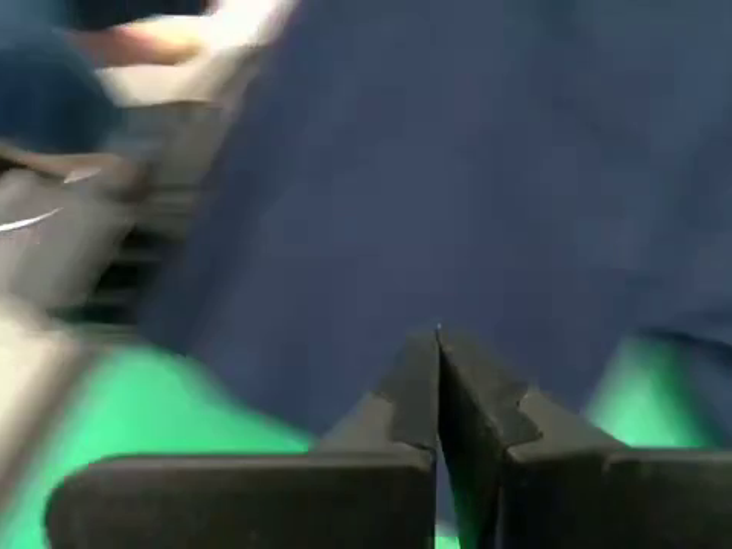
(1) The point at (x=165, y=282) — depth? No need to be exact.
Solution: 0.21 metres.
(2) The point at (x=584, y=83) — depth? No need to be exact.
Solution: 0.22 metres.
(3) The point at (x=267, y=58) — depth? No need to be exact.
Solution: 0.23 metres.
(4) The point at (x=160, y=369) — depth? No need to be exact.
Solution: 0.21 metres.
(5) The point at (x=72, y=211) — depth? No need to be exact.
Solution: 0.17 metres.
